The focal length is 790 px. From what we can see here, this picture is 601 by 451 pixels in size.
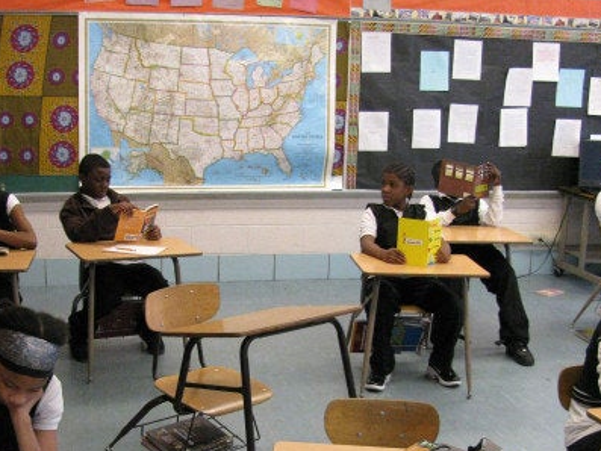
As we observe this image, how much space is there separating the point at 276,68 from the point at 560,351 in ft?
9.20

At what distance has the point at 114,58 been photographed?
563 centimetres

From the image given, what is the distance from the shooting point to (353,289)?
6.09m

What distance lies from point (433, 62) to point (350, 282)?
1829 mm

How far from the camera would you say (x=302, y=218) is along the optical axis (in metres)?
6.26

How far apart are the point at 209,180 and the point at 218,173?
9 cm

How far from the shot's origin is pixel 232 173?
238 inches

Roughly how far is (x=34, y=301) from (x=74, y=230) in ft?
4.14

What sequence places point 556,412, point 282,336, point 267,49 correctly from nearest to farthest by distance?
point 556,412 → point 282,336 → point 267,49

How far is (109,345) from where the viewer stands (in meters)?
4.68

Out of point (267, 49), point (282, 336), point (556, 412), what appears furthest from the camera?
point (267, 49)

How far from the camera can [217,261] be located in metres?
6.14

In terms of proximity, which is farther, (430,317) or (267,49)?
(267,49)

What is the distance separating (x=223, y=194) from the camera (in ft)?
19.8

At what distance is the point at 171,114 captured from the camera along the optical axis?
19.1 ft

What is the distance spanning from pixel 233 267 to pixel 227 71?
1.50 meters

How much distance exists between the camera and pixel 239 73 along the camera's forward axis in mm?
5882

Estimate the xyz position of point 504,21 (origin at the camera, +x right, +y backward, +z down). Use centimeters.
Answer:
(159, -632, -159)

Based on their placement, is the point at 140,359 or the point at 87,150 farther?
the point at 87,150

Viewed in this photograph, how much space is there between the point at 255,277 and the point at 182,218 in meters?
0.75

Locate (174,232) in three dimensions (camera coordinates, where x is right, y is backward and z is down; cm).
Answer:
(-96, -602, 5)

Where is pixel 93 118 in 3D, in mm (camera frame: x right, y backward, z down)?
(-1501, -5673, -773)
